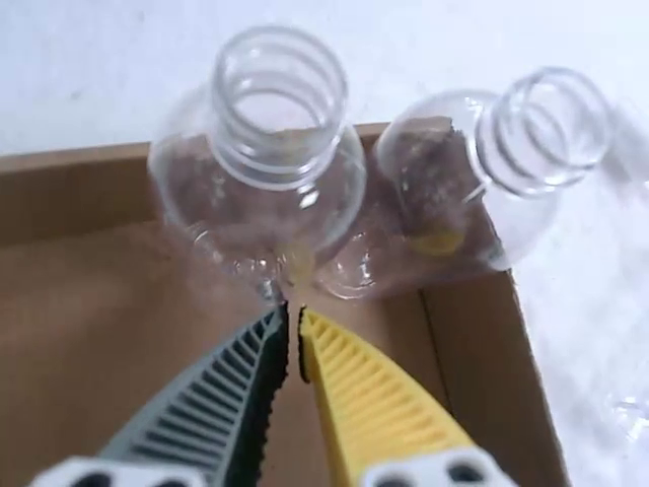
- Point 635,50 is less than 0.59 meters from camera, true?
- yes
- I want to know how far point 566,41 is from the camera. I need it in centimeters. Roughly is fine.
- 25 centimeters
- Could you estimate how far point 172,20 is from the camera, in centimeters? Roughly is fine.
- 20 centimeters
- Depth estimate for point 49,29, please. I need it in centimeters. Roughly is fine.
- 19 centimeters
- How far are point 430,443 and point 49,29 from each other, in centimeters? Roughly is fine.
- 21 centimeters
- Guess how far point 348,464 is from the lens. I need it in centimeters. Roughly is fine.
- 8 centimeters
